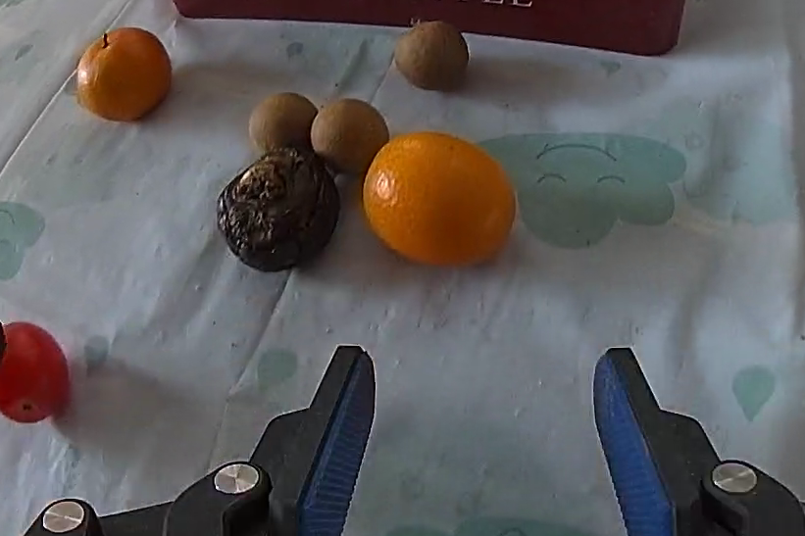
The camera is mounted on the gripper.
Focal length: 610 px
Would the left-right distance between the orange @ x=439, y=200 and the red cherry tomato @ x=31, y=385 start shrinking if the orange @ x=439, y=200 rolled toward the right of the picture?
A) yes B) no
B
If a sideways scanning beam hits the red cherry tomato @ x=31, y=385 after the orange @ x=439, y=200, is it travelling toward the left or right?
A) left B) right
A
